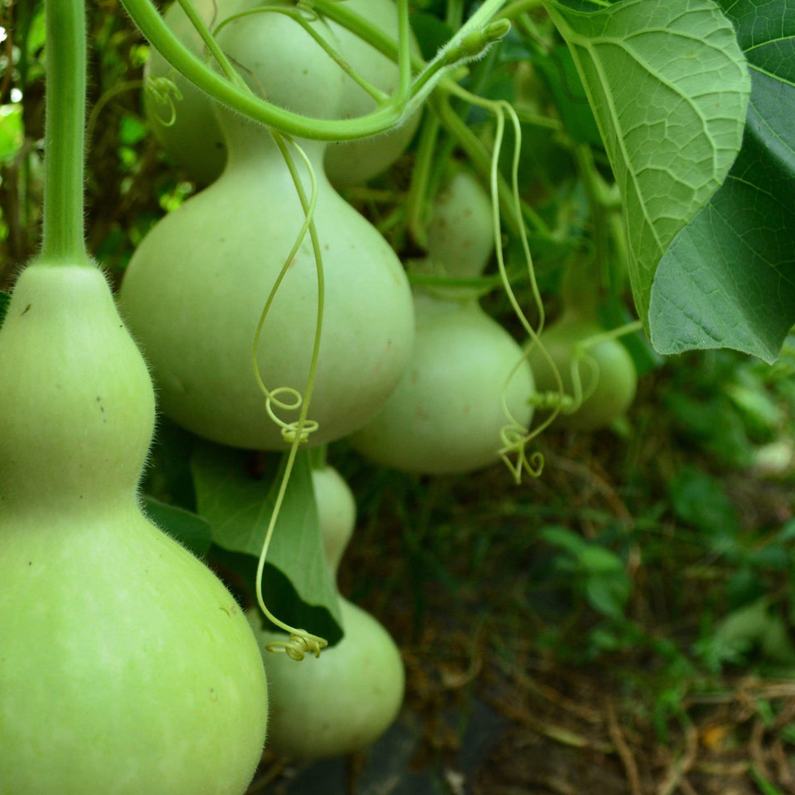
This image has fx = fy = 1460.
<question>What's the depth of the hanging gourd near (244, 265) in this frame? Use a full sentence.</question>
<answer>The distance from the camera to the hanging gourd near (244, 265) comes out to 62.5 cm.</answer>
<question>closest to cam between the gourd near (70, 634) and the pale yellow tendril near (294, 401)? Answer in a sentence.</question>
<answer>The nearer to the camera, of the gourd near (70, 634) and the pale yellow tendril near (294, 401), is the gourd.</answer>
<question>What's the spatial distance between the hanging gourd near (244, 265) and the pale yellow tendril near (294, 401)? Answer in a sentence.</question>
<answer>Measured point to point, the hanging gourd near (244, 265) and the pale yellow tendril near (294, 401) are 6.3 cm apart.</answer>
<question>Which is at less depth: the spot at pixel (768, 230) or the spot at pixel (65, 56)? Answer in a sentence.</question>
<answer>The spot at pixel (768, 230) and the spot at pixel (65, 56) differ in depth, and the closer of them is the spot at pixel (65, 56).</answer>
<question>Estimate depth: the spot at pixel (188, 635). Answer in a sentence.</question>
<answer>Seen from the camera, the spot at pixel (188, 635) lies at a depth of 53.9 cm.</answer>
<question>What's the range from the camera to the spot at pixel (330, 415)? Answer in a sentence.</question>
<answer>From where the picture was taken, the spot at pixel (330, 415) is about 65.1 cm away.</answer>
